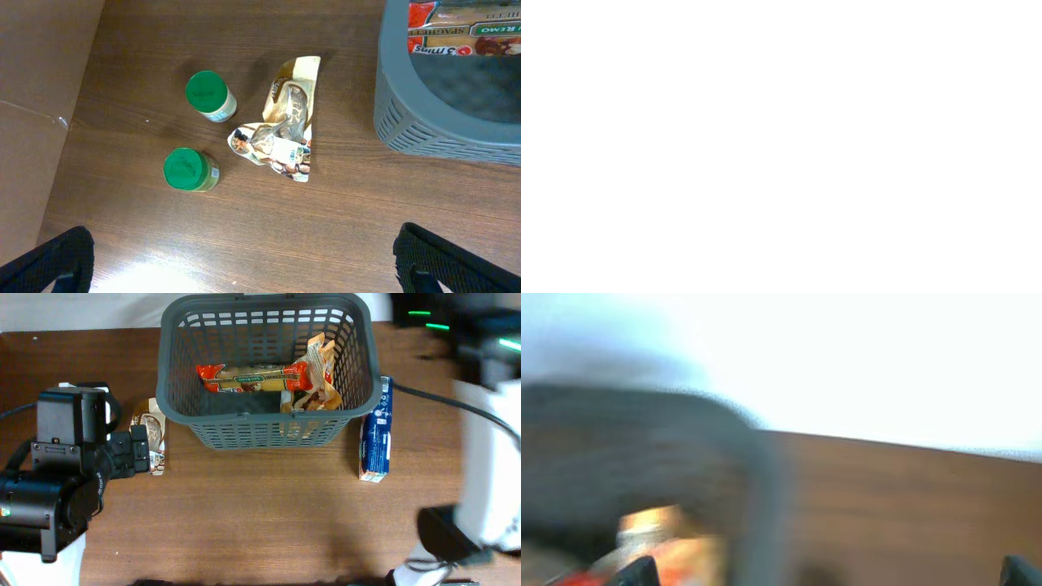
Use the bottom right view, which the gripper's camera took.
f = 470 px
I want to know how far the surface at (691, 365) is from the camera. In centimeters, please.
54.8 centimeters
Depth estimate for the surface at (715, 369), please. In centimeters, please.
55.0 centimeters
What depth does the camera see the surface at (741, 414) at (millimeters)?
330 millimeters
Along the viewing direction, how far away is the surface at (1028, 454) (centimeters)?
62.9 centimeters
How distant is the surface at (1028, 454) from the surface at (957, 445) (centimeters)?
10.4 centimeters
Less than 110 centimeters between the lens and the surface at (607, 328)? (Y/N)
Y
